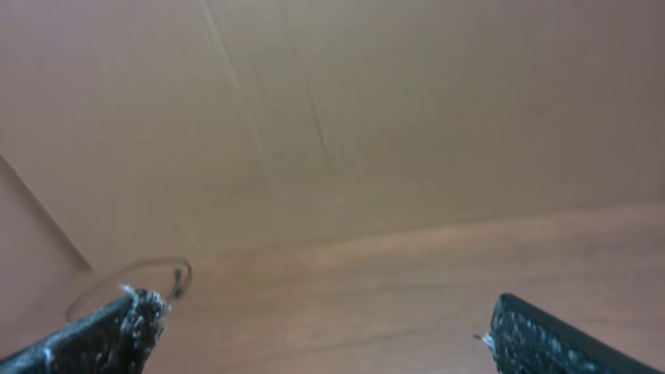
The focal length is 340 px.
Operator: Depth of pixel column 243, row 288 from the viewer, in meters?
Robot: 0.751 m.
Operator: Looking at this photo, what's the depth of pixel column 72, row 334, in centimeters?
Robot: 6.7 cm.
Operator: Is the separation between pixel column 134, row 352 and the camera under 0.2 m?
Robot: Yep.
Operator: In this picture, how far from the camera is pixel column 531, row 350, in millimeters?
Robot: 78 mm.
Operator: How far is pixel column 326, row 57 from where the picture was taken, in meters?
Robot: 0.603 m.
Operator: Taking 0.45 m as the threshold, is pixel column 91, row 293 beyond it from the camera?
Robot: Yep.
